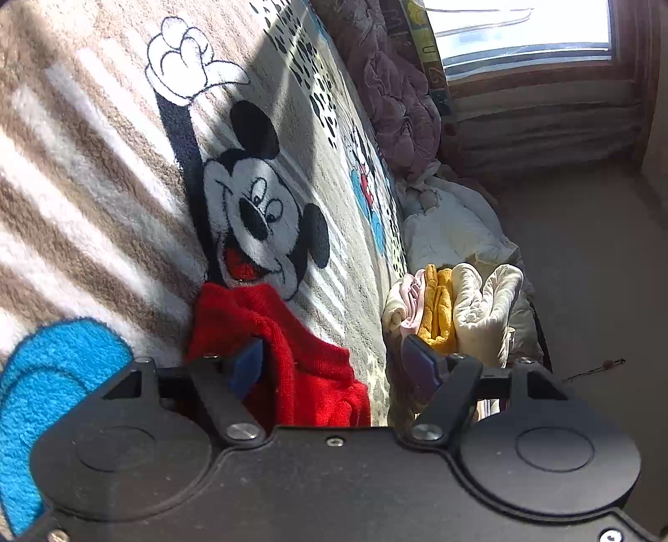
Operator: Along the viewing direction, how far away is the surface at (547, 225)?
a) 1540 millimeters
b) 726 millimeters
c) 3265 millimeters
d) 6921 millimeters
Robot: a)
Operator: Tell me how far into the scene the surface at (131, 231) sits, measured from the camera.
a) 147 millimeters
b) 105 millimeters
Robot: b)
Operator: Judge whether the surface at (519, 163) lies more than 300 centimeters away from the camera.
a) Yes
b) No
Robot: b)
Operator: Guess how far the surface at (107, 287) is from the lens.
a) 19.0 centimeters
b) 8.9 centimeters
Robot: b)
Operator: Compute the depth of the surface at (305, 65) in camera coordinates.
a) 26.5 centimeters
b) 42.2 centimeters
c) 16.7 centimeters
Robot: b)
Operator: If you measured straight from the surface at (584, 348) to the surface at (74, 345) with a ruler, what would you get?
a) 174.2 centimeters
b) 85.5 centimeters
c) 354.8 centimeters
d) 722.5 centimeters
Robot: a)
